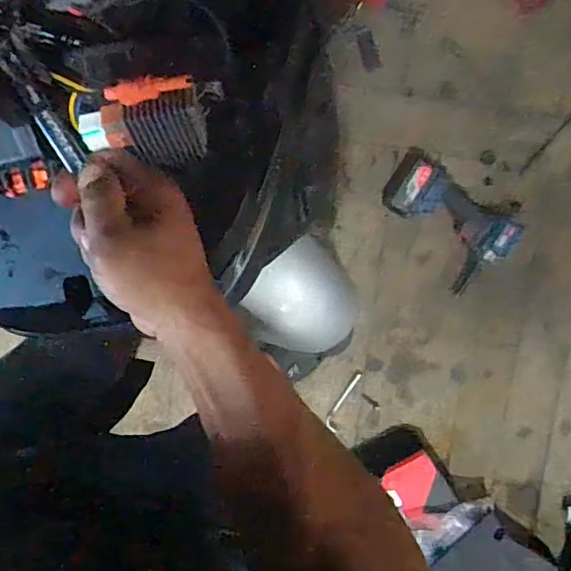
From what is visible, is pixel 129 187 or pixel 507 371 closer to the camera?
pixel 129 187

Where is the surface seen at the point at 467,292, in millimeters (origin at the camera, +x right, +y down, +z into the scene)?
(345, 14, 1115)

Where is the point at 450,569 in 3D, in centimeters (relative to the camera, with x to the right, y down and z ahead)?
(30.9, 53.2, 109.9)

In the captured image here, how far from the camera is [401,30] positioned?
106.8 centimetres

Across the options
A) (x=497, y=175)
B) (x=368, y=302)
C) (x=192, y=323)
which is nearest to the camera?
(x=192, y=323)

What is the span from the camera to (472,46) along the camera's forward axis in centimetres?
102.6

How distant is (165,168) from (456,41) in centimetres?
85.6

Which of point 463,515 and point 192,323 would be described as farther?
point 463,515

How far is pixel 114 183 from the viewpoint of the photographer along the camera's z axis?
336 millimetres

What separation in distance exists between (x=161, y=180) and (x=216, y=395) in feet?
0.43

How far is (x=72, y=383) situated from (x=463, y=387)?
2.773ft

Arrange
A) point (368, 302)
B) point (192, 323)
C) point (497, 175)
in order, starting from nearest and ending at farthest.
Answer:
point (192, 323) → point (497, 175) → point (368, 302)

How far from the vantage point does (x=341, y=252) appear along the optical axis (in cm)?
112.3

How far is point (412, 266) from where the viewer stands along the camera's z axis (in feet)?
3.68

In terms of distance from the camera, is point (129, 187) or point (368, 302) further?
point (368, 302)

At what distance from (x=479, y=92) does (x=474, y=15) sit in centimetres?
13.0

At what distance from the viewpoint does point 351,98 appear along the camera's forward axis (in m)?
1.08

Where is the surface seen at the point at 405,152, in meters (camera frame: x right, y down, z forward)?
(0.222, -0.247, 1.091)

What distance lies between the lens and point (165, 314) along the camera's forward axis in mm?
324

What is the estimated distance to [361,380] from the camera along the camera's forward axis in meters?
1.16

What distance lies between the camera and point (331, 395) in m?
1.17

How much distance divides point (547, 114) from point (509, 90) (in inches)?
2.98

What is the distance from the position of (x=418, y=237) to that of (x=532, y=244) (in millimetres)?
203
